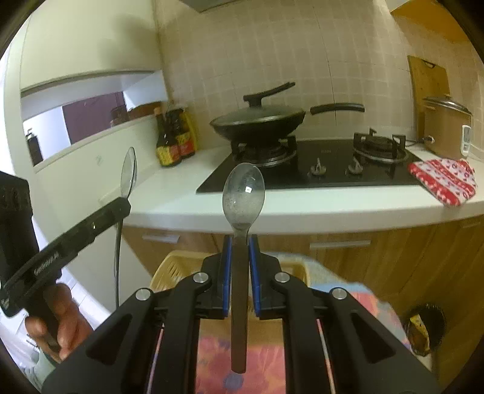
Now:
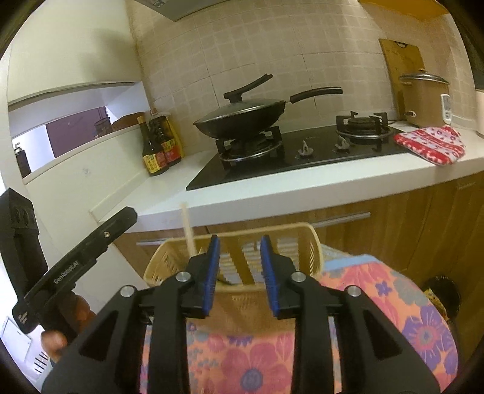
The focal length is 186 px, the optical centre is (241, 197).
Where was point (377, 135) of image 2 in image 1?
[393, 160]
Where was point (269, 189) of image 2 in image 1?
[277, 207]
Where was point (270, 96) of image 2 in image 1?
[290, 102]
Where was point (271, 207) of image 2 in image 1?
[276, 225]
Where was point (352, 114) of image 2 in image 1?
[371, 132]
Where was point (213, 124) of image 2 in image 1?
[229, 128]
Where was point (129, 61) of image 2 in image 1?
[149, 49]
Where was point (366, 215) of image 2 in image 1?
[366, 243]
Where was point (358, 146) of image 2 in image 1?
[372, 168]
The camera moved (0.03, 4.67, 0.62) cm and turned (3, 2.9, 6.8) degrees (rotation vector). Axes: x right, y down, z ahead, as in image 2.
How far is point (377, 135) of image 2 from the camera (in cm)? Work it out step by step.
In image 1: (393, 160)
Lens distortion: too large to triangulate
Depth by eye ≈ 43.5 cm
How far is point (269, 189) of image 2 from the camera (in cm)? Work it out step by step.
In image 1: (277, 207)
Lens distortion: small
Corrected for the turn = (277, 207) rotated by (-3, -2.9, -6.8) degrees = (269, 213)
Parallax in y = 213 − 189 = 24 px
Pixels from centre = 213 − 197 = 16 px
Depth = (focal length × move down − pixels from centre × move ahead) / parallax = (186 × 4.67 − 16 × 0.62) / 24 = (868.62 − 9.92) / 24 = 858.7 / 24 = 35.8 cm
